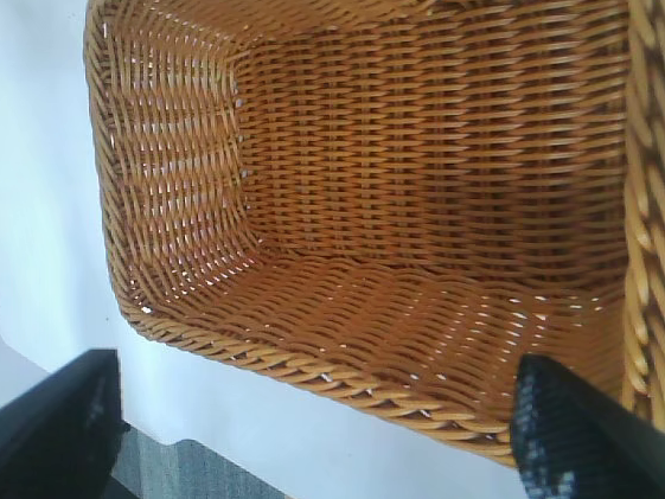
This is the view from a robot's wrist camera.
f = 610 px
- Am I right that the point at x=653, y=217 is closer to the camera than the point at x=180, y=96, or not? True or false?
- True
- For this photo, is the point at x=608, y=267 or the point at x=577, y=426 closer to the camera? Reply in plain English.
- Should be the point at x=577, y=426.
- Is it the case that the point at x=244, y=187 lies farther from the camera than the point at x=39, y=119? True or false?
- False
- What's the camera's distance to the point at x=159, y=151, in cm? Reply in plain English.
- It's 34.5cm away.
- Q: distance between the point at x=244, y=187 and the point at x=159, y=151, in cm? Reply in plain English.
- Looks like 5.6cm.
